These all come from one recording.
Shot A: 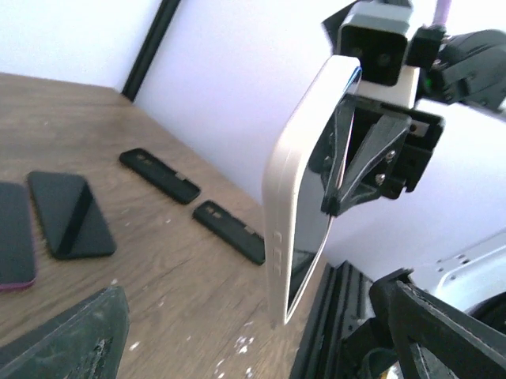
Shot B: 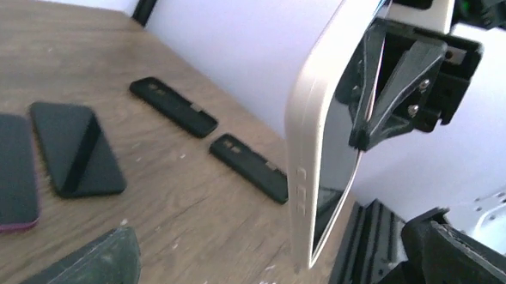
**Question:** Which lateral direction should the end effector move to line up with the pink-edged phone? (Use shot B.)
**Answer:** left

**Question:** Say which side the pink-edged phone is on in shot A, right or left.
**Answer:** left

